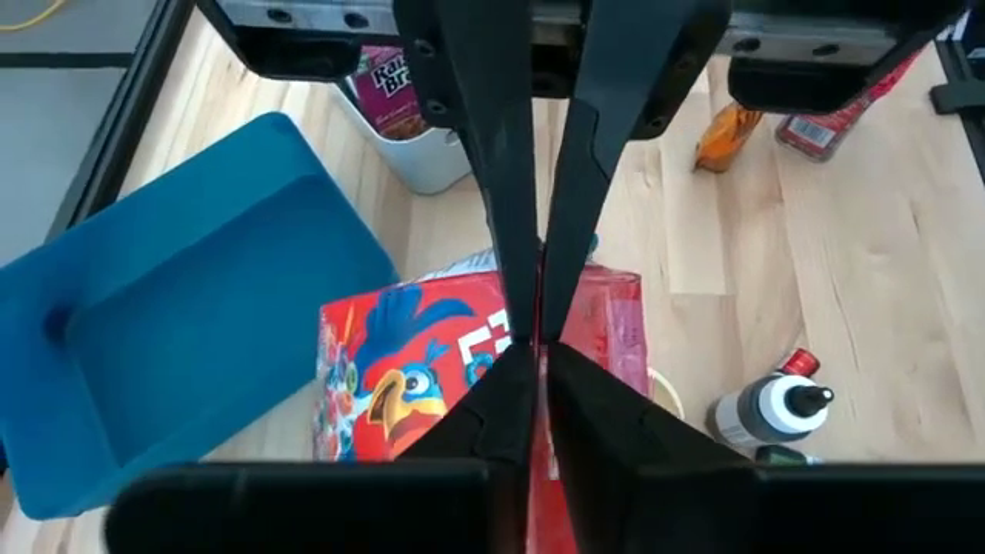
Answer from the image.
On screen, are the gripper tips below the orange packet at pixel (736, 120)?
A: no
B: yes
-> B: yes
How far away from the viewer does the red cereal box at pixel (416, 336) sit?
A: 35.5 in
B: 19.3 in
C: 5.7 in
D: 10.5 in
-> C: 5.7 in
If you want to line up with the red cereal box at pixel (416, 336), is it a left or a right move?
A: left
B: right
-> A: left
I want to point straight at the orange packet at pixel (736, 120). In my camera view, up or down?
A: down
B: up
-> B: up
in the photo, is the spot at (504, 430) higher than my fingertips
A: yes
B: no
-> B: no
